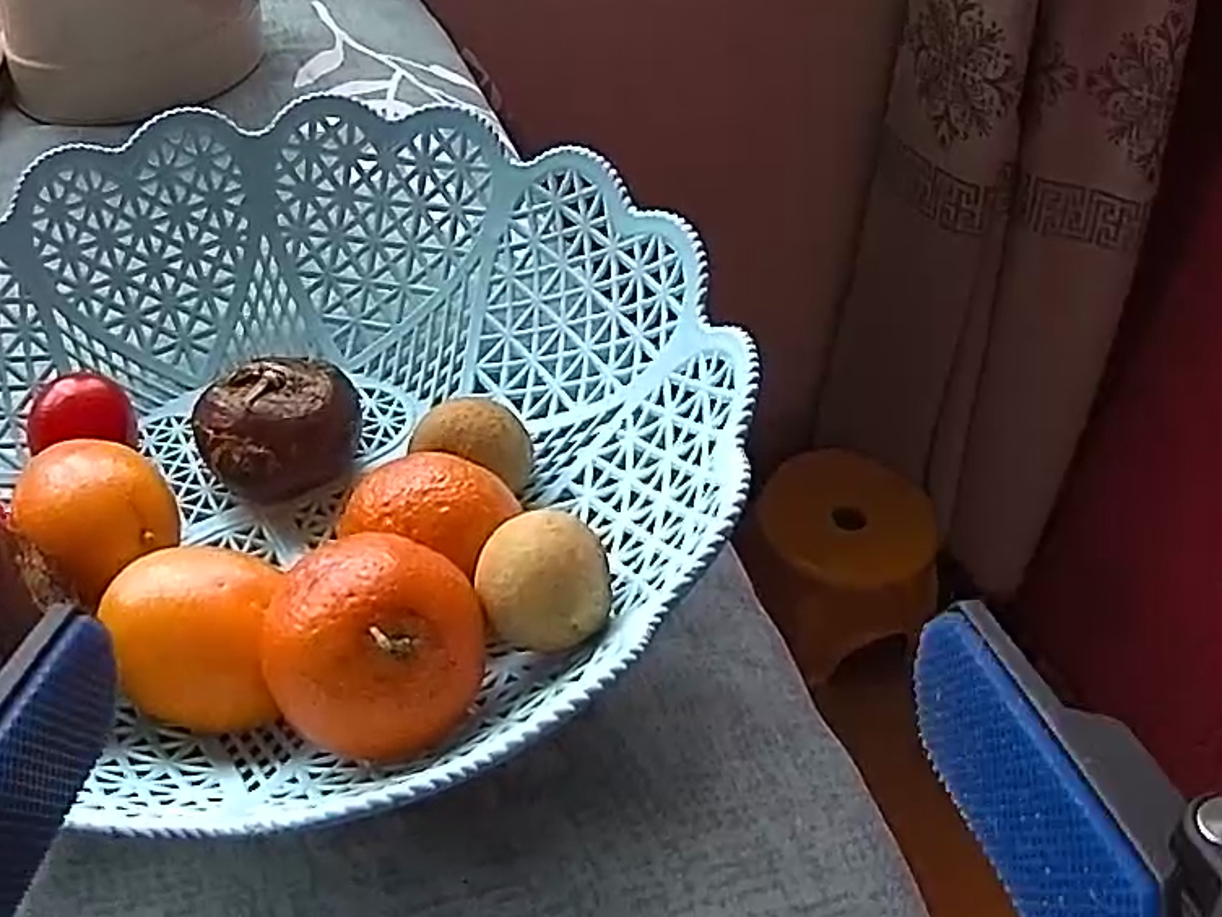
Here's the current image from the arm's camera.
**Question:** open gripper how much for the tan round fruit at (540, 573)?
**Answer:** That'd be about 2.2 centimeters.

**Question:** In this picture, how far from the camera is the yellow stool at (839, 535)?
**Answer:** 95.5 centimeters, roughly.

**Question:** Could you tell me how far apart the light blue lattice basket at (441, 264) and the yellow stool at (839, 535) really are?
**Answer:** Roughly 79.4 centimeters in a straight line.

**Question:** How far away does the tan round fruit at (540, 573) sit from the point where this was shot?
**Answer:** Looks like 16.9 centimeters.

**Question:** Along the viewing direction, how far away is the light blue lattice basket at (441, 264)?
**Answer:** 27.8 centimeters from the camera.

